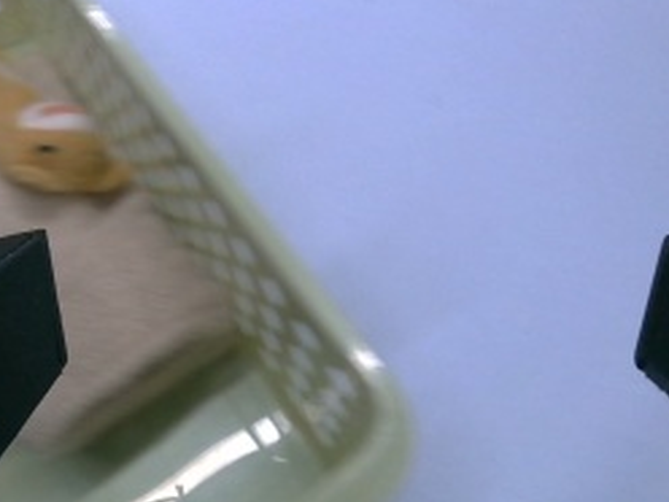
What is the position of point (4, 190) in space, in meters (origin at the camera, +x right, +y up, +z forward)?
(-0.128, 0.024, 0.222)

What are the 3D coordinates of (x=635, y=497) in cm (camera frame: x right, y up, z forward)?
(10.3, -8.5, 20.2)

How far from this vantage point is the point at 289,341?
0.18 meters

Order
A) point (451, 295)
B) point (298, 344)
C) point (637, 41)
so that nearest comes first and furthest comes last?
point (298, 344), point (451, 295), point (637, 41)

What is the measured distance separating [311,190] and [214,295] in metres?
0.07

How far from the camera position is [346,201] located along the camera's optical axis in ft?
0.84

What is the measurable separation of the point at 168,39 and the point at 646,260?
25.1 centimetres

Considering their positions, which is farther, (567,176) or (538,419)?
(567,176)

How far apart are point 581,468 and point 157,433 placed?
0.15 metres

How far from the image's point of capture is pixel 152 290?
0.699 feet

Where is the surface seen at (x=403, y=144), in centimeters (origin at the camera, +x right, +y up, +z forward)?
(3.2, 5.0, 27.7)

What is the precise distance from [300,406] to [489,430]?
70mm

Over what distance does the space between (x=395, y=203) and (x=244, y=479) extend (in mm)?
130

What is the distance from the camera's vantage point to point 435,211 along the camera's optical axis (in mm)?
258

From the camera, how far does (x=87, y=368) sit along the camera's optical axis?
0.19m

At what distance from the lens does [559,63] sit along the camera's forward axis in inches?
12.38

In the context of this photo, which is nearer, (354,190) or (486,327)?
(486,327)

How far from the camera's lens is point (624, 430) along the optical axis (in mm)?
214

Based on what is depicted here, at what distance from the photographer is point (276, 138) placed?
272 mm

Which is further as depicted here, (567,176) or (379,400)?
(567,176)

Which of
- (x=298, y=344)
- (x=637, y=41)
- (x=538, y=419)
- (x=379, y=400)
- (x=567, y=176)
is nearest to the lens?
(x=379, y=400)

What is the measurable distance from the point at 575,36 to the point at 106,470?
31.3 centimetres

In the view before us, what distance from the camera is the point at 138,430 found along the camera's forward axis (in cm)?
19.7
